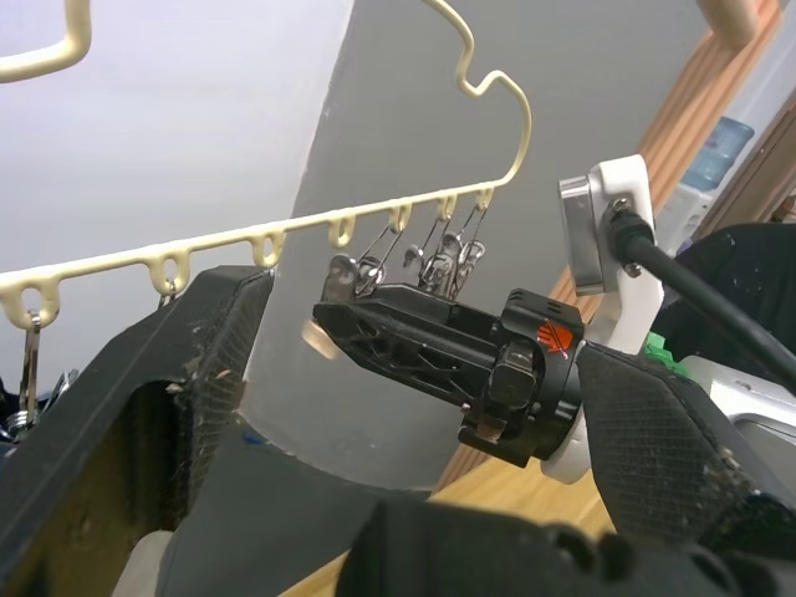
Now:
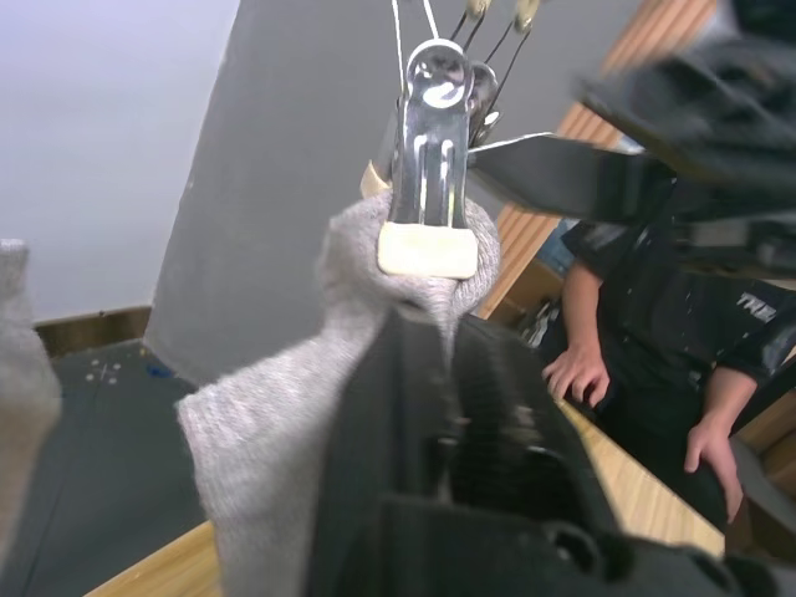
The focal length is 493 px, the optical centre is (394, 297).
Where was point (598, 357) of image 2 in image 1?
hidden
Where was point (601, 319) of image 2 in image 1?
hidden
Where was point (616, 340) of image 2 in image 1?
hidden
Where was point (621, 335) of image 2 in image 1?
hidden
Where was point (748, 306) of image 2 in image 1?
out of view
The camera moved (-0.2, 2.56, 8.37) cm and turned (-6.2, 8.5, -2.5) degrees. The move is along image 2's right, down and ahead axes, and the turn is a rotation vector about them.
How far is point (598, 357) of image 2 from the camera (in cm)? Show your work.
In image 1: hidden, so can't triangulate
Estimated depth ≈ 90.2 cm
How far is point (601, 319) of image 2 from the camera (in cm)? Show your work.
In image 1: hidden, so can't triangulate
Estimated depth ≈ 95.2 cm
